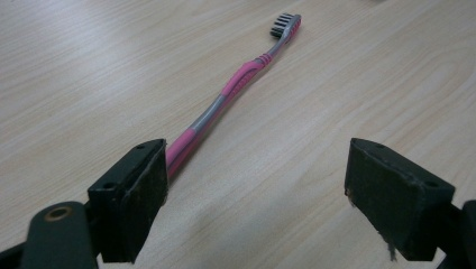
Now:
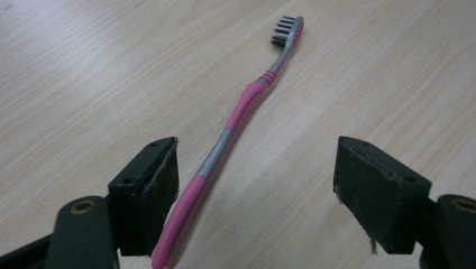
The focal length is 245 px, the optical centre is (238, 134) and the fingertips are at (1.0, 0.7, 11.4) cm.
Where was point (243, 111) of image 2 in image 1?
[237, 83]
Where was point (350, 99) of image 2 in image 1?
[335, 84]
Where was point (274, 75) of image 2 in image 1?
[269, 58]
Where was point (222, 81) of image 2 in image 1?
[223, 61]
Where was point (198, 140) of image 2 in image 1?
[194, 106]
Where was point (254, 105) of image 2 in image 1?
[247, 81]
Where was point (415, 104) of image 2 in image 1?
[393, 94]
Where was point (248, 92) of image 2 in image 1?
[244, 68]
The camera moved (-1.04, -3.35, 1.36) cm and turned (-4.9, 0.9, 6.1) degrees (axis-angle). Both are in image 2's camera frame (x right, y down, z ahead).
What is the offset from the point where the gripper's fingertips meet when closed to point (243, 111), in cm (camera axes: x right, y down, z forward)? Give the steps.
Same point in image 1: (237, 83)
Lens distortion: small
Without the rotation = (237, 83) rotated by (4.9, -0.9, -6.1) degrees = (226, 61)
Parallax in y = 61 - 111 = -50 px
Pixels from centre = 61 - 134 = -73 px
Depth = (focal length * move down - pixels from centre * move ahead) / parallax = (245 * (-3.35) - (-73) * 1.36) / (-50) = (-820.75 - (-99.28)) / (-50) = -721.47 / (-50) = 14.4 cm
Right of the camera = (x - centre x) * depth / focal length = (243 - 238) * 14.4 / 245 = 0.3 cm
Down from the camera = (y - centre y) * depth / focal length = (111 - 134) * 14.4 / 245 = -1.4 cm
From the fingertips = (right, down, depth) - fingertips = (0.3, -1.4, 14.4) - (1.0, 0.7, 11.4) = (-0.7, -2.1, 3.0) cm
Would the fingertips close on that exact spot? no
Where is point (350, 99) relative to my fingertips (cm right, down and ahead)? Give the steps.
Same point in image 1: (335, 84)
Lens distortion: small
Without the rotation = (335, 84) rotated by (4.9, -0.9, -6.1) degrees = (326, 52)
Parallax in y = 52 - 99 = -47 px
Pixels from centre = 52 - 134 = -82 px
Depth = (focal length * move down - pixels from centre * move ahead) / parallax = (245 * (-3.35) - (-82) * 1.36) / (-47) = (-820.75 - (-111.52)) / (-47) = -709.23 / (-47) = 15.1 cm
Right of the camera = (x - centre x) * depth / focal length = (350 - 238) * 15.1 / 245 = 6.9 cm
Down from the camera = (y - centre y) * depth / focal length = (99 - 134) * 15.1 / 245 = -2.2 cm
From the fingertips = (right, down, depth) - fingertips = (6.9, -2.2, 15.1) - (1.0, 0.7, 11.4) = (5.9, -2.9, 3.7) cm
Would the fingertips close on that exact spot? no
